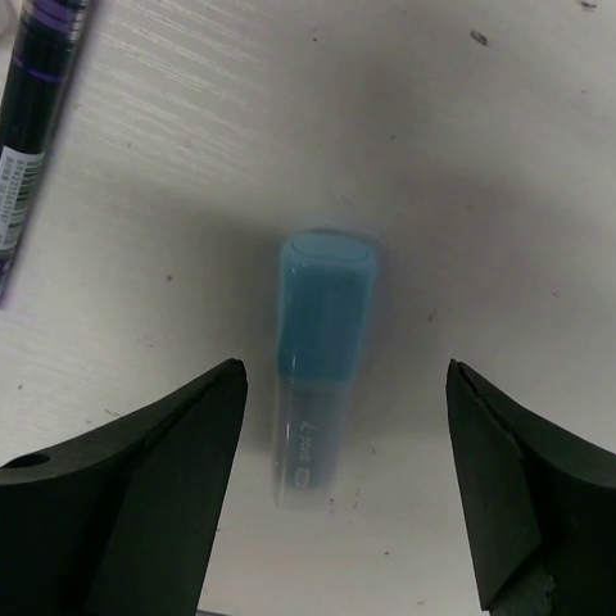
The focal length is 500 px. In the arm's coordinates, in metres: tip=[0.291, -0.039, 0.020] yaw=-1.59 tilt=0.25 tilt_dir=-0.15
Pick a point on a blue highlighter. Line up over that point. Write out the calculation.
Blue highlighter: at (325, 347)
Going straight down, the gripper lands at: (344, 371)
Gap right in the picture ≈ -0.005 m
Gap up in the picture ≈ 0.015 m
Picture right, in the arm's axes = (cos(yaw), sin(yaw)) = (cos(-1.59), sin(-1.59)) = (-0.019, -1.000)
Picture up, in the arm's axes = (-sin(yaw), cos(yaw)) = (1.000, -0.019)
Move = gap right * picture right + gap up * picture up = -0.005 * (-0.019, -1.000) + 0.015 * (1.000, -0.019) = (0.015, 0.005) m
New position = tip + move = (0.291, -0.039) + (0.015, 0.005) = (0.306, -0.034) m
Distance to move = sqrt(0.015^2 + 0.005^2) = 0.016 m
Lined up already (within 0.02 m)? 0.016 < 0.02, so yes
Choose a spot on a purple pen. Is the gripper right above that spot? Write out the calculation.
Purple pen: at (19, 141)
Going straight down, the gripper lands at: (344, 371)
Gap right in the picture ≈ -0.069 m
Gap up in the picture ≈ 0.069 m
Picture right, in the arm's axes = (cos(yaw), sin(yaw)) = (cos(-1.59), sin(-1.59)) = (-0.019, -1.000)
Picture up, in the arm's axes = (-sin(yaw), cos(yaw)) = (1.000, -0.019)
Move = gap right * picture right + gap up * picture up = -0.069 * (-0.019, -1.000) + 0.069 * (1.000, -0.019) = (0.070, 0.068) m
New position = tip + move = (0.291, -0.039) + (0.070, 0.068) = (0.361, 0.029) m
Distance to move = sqrt(0.070^2 + 0.068^2) = 0.098 m
Lined up (within 0.02 m)? 0.098 >= 0.02, so no
